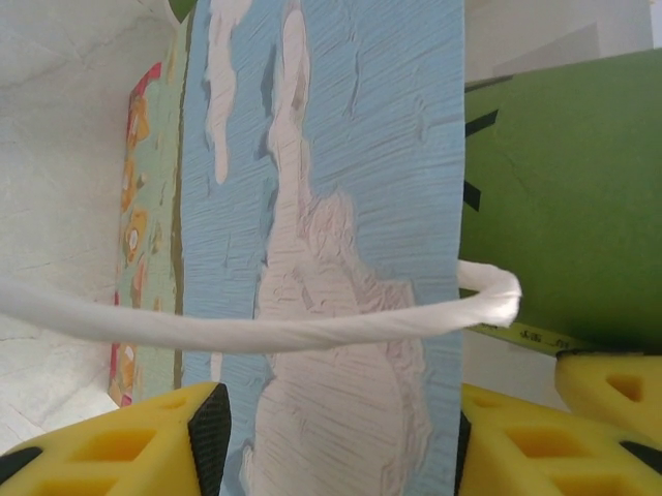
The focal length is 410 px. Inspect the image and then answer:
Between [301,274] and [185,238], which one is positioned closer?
[301,274]

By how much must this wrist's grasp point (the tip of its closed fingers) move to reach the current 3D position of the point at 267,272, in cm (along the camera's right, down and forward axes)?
(-1.8, -2.9, 2.5)

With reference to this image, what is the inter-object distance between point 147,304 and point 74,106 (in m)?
0.154

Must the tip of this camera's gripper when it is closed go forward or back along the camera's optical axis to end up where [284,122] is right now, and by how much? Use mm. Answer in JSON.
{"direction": "forward", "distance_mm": 26}

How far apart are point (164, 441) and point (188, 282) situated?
107mm

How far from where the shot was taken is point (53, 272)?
0.819 ft

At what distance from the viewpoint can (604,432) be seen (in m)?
0.065

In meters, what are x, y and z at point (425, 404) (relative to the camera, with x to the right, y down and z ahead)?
(0.018, 0.028, 0.073)

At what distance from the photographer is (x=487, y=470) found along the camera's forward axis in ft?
0.203

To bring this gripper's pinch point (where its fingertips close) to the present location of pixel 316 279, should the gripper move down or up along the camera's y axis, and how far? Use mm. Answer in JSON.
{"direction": "up", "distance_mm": 28}

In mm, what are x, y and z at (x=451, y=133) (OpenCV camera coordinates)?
(23, -21, 75)

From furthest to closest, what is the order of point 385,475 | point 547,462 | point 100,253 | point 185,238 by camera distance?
point 100,253 → point 185,238 → point 385,475 → point 547,462

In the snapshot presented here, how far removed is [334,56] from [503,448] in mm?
92

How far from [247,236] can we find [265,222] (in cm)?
1.0

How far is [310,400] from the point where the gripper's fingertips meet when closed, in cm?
0.5

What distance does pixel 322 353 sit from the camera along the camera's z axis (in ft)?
0.308

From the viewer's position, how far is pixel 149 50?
298 mm

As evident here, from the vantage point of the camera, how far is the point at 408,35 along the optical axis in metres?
0.084

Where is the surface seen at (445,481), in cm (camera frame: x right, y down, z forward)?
(2.0, 3.9, 6.8)

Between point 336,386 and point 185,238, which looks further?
point 185,238

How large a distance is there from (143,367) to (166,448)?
0.520 feet

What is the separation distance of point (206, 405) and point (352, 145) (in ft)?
0.209

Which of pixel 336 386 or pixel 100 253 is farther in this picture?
pixel 100 253

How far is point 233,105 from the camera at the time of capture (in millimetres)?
145

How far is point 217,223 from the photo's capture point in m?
0.148

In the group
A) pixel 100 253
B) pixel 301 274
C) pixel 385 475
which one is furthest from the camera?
pixel 100 253

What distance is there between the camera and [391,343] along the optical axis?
0.078m
